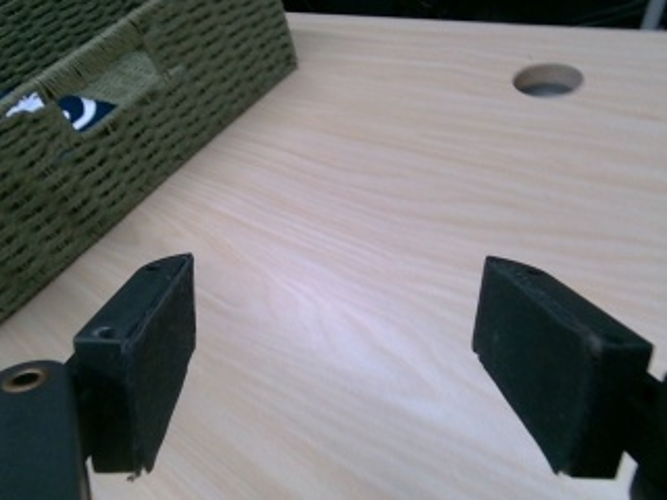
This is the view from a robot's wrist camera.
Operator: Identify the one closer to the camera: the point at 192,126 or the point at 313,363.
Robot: point at 313,363
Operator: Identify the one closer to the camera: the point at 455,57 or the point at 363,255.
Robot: point at 363,255
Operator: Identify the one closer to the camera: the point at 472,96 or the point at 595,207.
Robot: point at 595,207
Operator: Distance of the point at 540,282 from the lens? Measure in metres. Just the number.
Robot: 0.09
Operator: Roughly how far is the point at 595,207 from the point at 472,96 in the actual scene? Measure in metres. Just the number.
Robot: 0.14
